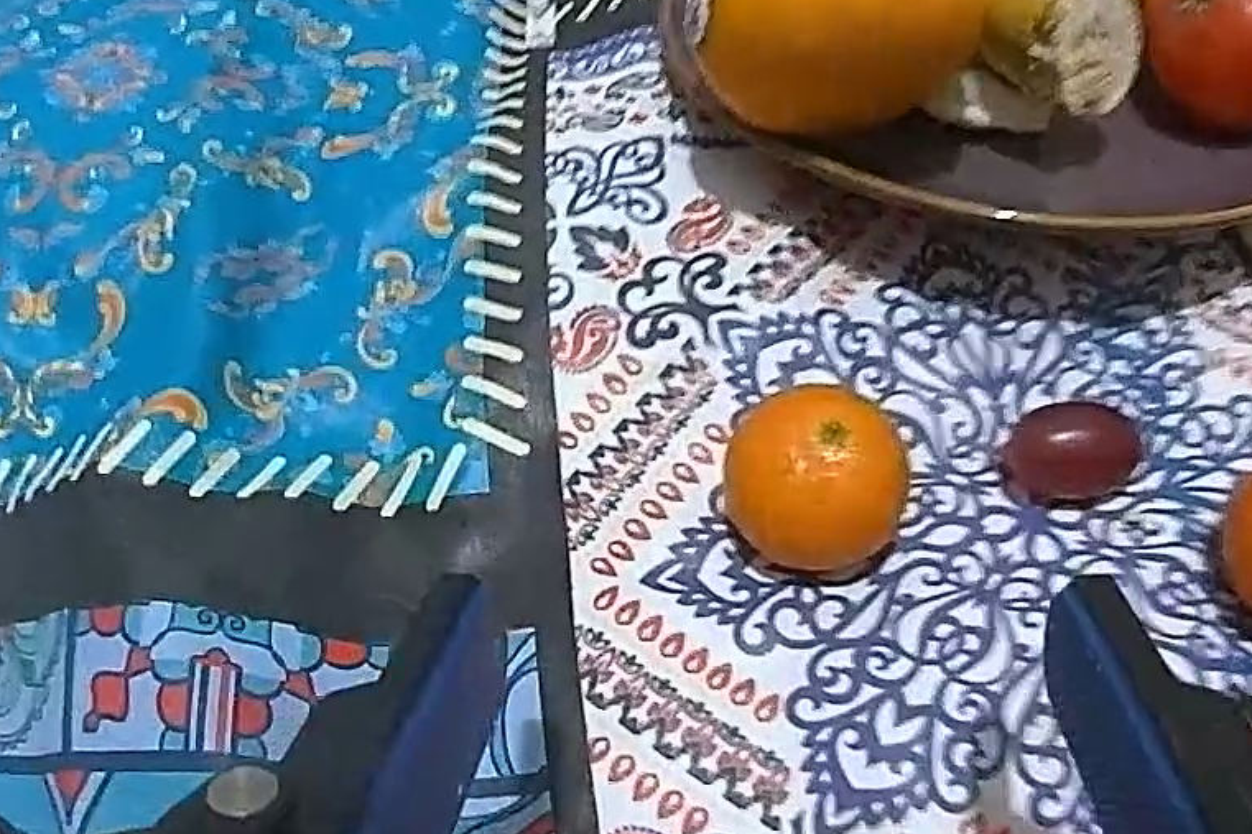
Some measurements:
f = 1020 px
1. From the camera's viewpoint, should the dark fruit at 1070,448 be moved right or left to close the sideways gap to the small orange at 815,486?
left
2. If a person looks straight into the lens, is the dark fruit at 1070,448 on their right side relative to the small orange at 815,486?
no
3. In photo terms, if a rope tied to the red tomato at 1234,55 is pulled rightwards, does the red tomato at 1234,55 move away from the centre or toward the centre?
away from the centre
